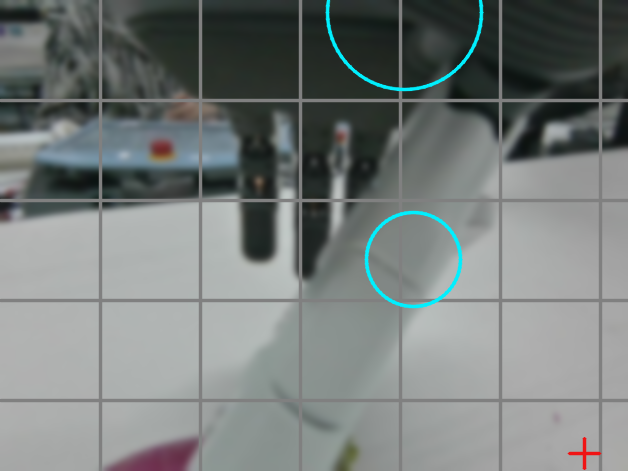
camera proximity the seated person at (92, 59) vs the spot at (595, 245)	The spot at (595, 245).
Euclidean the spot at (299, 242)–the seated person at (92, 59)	49.4 inches.
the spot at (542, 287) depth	15.6 inches.
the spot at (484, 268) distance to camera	16.6 inches.
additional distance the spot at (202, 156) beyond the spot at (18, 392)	13.6 inches.
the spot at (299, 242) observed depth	7.6 inches.
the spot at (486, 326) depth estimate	13.6 inches.
